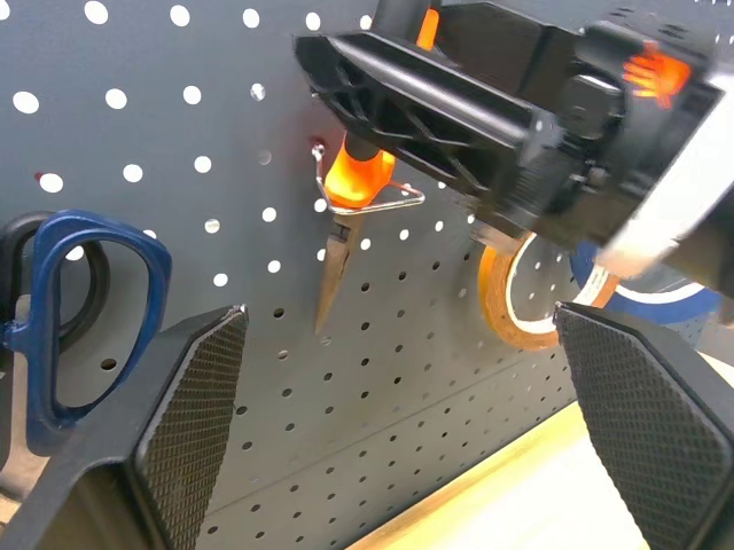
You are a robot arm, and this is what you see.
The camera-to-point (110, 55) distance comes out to 134 mm.
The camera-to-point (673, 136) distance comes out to 97 mm.
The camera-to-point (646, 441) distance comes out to 73 mm.
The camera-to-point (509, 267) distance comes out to 255 mm.
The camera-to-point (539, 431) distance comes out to 408 mm.
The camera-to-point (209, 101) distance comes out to 154 mm.
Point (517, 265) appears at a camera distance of 300 mm.
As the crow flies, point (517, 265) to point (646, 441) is 236 mm.
